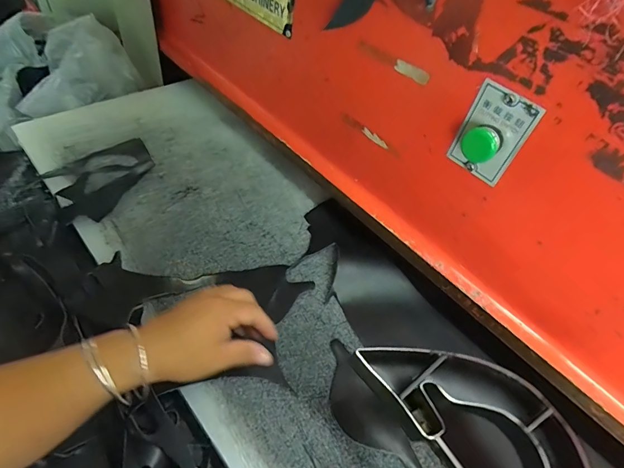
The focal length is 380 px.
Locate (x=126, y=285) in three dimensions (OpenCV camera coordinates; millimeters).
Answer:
(-224, 62, 460)

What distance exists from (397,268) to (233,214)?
0.824ft

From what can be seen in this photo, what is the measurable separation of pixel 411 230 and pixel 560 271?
17.1 cm

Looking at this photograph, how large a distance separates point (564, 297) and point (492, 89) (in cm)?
22.6

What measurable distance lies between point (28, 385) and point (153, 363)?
0.290 ft

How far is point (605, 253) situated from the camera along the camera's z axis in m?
0.347

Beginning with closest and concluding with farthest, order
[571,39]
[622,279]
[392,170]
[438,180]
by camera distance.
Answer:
[571,39] → [622,279] → [438,180] → [392,170]

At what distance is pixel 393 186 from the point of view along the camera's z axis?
0.494 metres

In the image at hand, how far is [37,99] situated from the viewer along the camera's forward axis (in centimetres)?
63.2

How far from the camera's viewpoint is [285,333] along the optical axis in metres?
0.466

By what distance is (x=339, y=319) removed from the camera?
1.602 feet

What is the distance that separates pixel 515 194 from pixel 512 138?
59mm

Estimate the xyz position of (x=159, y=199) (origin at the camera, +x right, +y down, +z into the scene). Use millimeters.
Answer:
(-224, -51, 561)

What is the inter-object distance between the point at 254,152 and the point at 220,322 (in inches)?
14.68

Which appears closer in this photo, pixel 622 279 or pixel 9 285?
pixel 622 279

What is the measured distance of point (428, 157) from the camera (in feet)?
1.450

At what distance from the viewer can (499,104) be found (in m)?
0.352

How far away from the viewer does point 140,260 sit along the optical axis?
1.625 feet

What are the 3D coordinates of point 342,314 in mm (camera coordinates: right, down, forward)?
(40, 104, 495)

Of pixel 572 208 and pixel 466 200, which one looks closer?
pixel 572 208

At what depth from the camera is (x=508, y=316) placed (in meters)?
0.446

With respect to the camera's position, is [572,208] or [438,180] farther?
[438,180]

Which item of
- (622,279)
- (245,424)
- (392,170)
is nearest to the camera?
(622,279)
